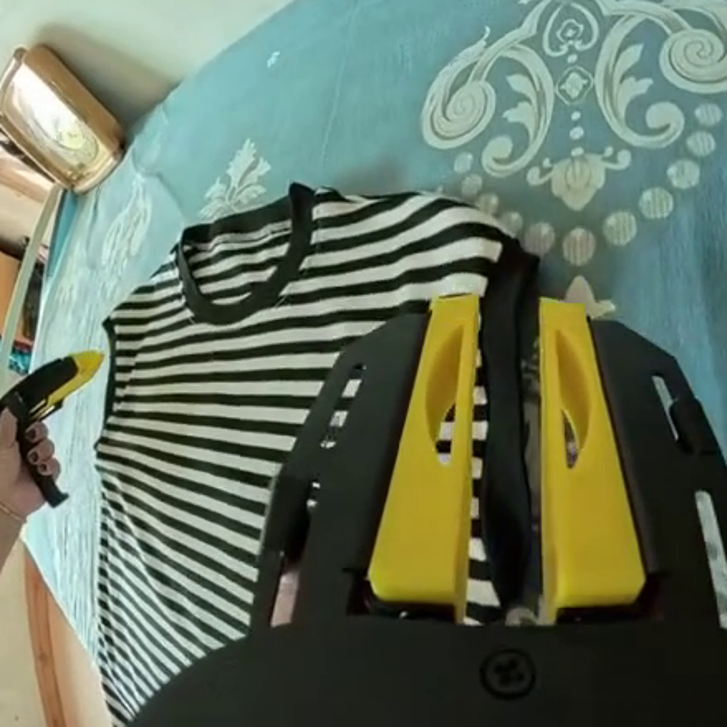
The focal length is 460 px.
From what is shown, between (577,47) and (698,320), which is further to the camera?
(577,47)

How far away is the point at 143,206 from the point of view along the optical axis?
0.657 metres

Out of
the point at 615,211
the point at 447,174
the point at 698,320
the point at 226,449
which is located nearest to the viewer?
the point at 698,320

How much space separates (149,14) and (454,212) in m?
0.725

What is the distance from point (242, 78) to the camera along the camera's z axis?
1.731ft

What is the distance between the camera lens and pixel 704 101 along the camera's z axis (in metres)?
0.160

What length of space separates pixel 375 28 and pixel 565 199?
0.288 metres

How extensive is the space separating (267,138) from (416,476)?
1.450 ft

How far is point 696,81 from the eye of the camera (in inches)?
6.43

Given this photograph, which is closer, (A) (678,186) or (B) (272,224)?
(A) (678,186)

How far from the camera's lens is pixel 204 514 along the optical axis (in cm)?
36.0

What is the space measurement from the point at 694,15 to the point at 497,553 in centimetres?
30.4

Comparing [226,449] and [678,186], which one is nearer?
[678,186]

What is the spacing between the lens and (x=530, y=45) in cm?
24.0

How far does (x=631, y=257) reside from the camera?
0.577ft

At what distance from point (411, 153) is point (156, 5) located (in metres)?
0.623

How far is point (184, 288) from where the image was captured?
0.461 metres

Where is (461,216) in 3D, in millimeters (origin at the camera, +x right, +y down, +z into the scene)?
(46, -72, 215)

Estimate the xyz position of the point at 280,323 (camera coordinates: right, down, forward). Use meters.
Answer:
(-0.060, -0.027, 0.337)

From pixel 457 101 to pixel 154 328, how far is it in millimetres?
392

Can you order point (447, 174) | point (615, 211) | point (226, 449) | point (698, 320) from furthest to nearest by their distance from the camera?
point (226, 449) > point (447, 174) > point (615, 211) > point (698, 320)

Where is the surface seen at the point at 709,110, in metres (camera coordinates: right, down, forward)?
(0.160, -0.123, 0.157)

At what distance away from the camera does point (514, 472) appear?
0.184 metres
